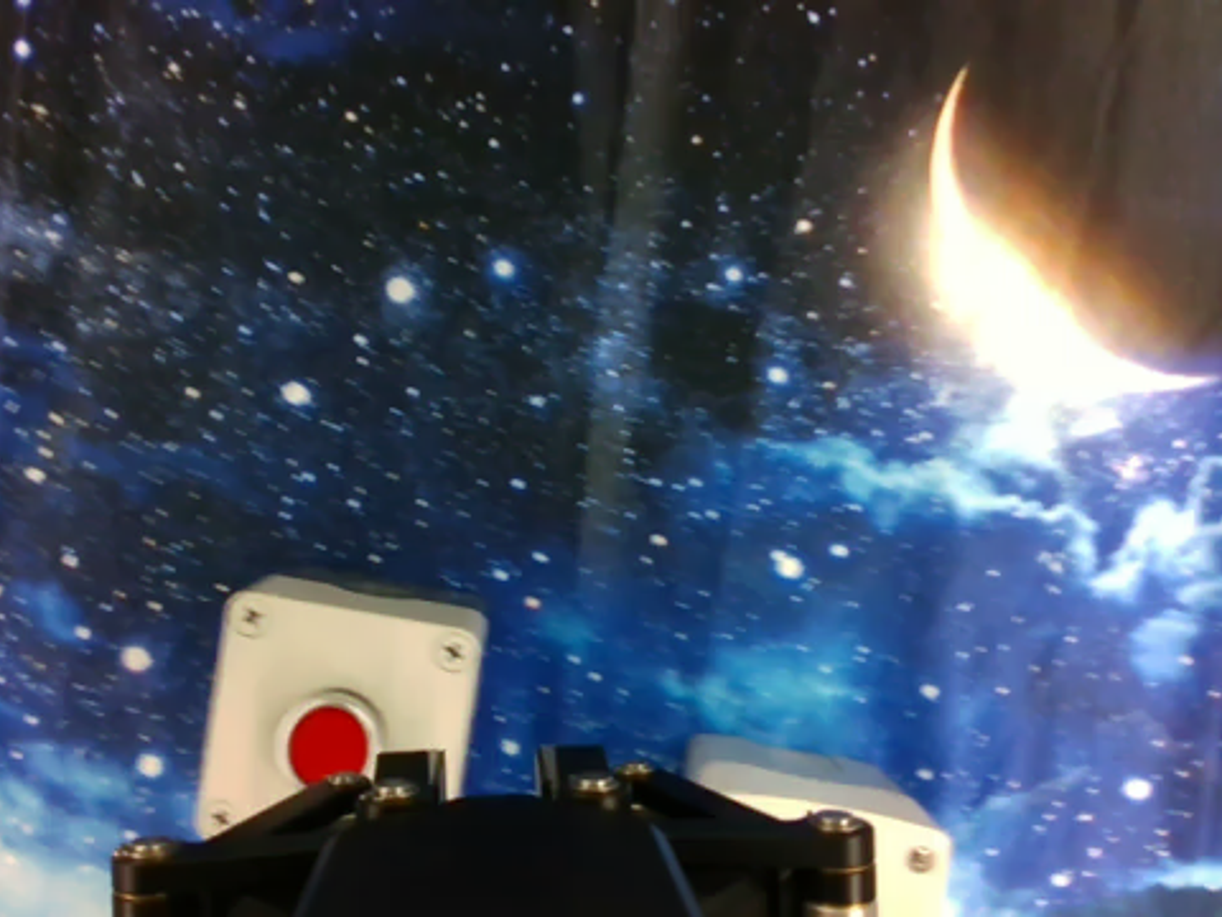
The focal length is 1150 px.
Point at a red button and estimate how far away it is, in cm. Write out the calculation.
Location: (329, 737)
Edges: (289, 751), (366, 732)
Apparent size = √((366 − 289)² + (751 − 732)²) = 79 px
Actual size ≈ 2.2 cm
Depth = focal length × actual size / apparent size = 1150 × 2.2 / 79 = 32.0 cm
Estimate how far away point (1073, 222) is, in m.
0.406
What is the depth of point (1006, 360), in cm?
40.8
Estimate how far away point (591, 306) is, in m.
0.412
